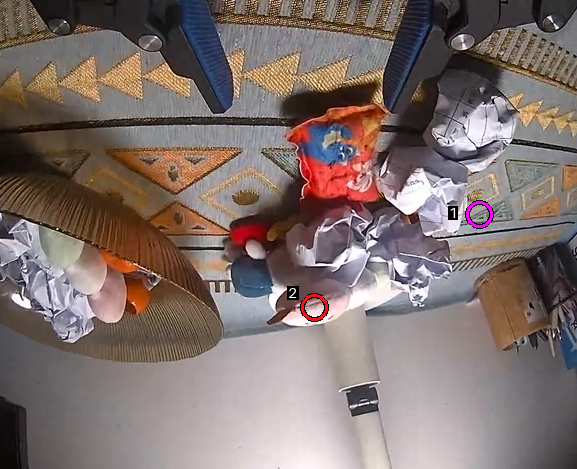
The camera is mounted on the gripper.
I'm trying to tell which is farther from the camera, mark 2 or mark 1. mark 1
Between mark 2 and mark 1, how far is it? 20.8 cm
